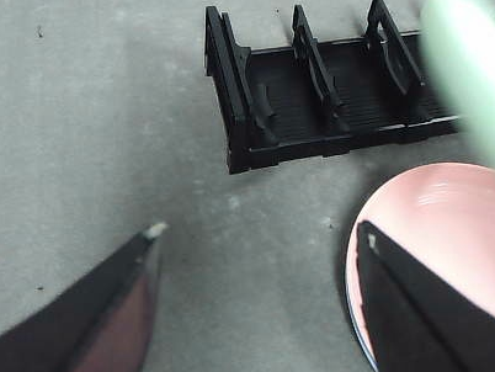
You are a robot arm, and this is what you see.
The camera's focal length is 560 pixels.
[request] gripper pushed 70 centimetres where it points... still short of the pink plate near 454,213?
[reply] No
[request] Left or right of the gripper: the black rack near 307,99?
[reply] It's right for the black rack near 307,99.
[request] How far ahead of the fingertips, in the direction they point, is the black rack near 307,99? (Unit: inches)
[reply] 14.5 inches in the pointing direction.
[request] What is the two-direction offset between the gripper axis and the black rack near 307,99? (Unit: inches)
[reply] To center the black rack near 307,99 on the tool axis, the gripper moves 1.6 inches to the right and 3.9 inches down.
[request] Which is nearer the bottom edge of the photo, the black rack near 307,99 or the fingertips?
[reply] The fingertips are nearer the bottom of the photo than the black rack near 307,99.
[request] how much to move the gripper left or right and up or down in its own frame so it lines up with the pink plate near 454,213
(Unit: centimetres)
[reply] You'd move 15.5 centimetres to the right and 16.7 centimetres down.
